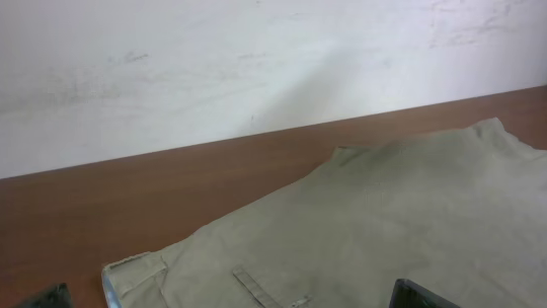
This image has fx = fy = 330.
**Question:** Tool tip moves 400 millimeters along its heading. Still short of the fabric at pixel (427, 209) afterwards? (Y/N)
**Answer:** N

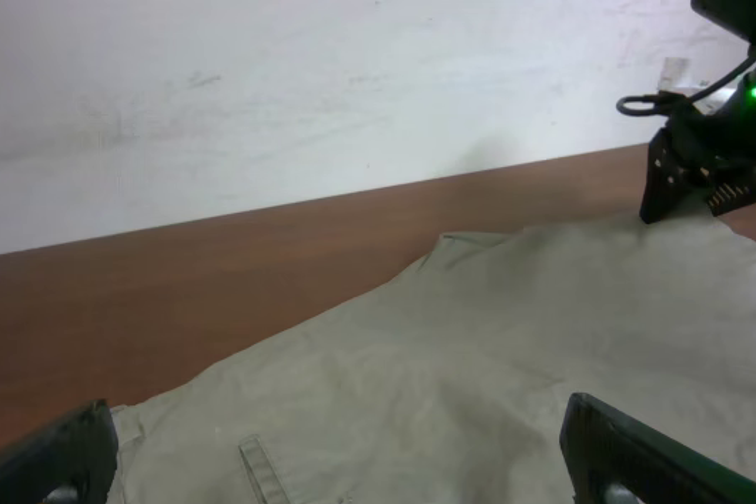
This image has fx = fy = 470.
**Question:** Tool tip moves 73 millimeters along its heading. Still short of the fabric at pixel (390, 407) afterwards? (Y/N)
**Answer:** Y

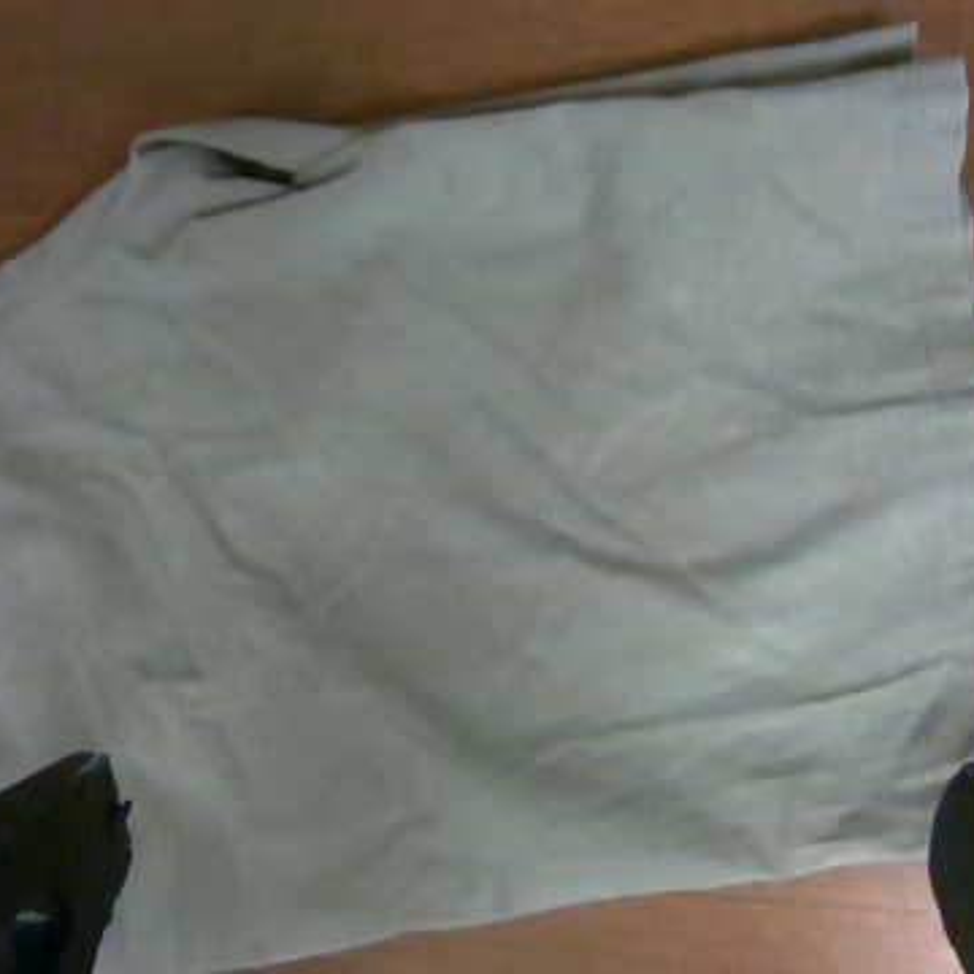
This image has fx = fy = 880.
**Question:** Tool tip moves 92 millimeters along its heading. Still short of the fabric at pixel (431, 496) afterwards? (Y/N)
**Answer:** Y

